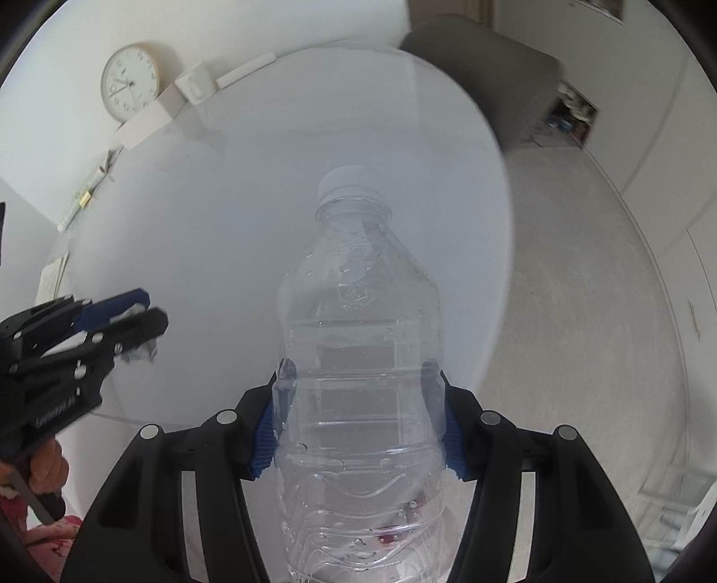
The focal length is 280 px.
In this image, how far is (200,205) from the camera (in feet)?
0.946

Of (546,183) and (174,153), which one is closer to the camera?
(174,153)

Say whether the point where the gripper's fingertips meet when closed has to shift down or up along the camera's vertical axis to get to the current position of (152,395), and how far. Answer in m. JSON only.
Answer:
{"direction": "down", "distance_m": 0.064}

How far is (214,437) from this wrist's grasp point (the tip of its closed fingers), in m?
0.076

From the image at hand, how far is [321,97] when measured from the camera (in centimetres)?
33.3

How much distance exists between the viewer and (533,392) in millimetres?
760

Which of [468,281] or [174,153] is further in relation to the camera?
[174,153]

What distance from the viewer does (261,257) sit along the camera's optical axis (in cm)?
23.7

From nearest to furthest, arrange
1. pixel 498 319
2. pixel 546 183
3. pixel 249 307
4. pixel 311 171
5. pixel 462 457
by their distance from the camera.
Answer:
1. pixel 462 457
2. pixel 498 319
3. pixel 249 307
4. pixel 311 171
5. pixel 546 183

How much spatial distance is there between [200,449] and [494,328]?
185 mm

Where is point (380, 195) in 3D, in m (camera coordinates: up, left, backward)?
(0.088, -0.020, -0.233)

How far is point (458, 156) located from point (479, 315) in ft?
0.543

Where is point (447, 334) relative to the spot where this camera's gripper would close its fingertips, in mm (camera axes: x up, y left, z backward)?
(10, -61, -54)

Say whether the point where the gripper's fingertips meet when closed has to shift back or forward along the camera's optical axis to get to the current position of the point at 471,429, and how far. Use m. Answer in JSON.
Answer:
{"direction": "back", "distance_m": 0.052}

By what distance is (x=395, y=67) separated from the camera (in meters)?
0.344

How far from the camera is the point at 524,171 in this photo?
107.9 cm

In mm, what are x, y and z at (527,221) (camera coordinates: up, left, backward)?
(312, -720, -983)

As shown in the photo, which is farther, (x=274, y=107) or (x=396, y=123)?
(x=274, y=107)

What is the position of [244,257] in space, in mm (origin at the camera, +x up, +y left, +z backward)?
(35, 105, -241)

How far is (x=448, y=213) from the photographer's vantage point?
0.716 feet

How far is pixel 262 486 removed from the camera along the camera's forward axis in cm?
16.3

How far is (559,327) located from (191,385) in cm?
107.6

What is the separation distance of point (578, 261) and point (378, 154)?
1097 mm

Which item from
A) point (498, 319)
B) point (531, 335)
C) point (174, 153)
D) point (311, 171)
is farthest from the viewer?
point (531, 335)

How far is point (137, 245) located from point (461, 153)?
0.430 m

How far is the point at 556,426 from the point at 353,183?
998 millimetres

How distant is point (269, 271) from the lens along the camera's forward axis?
0.753 ft
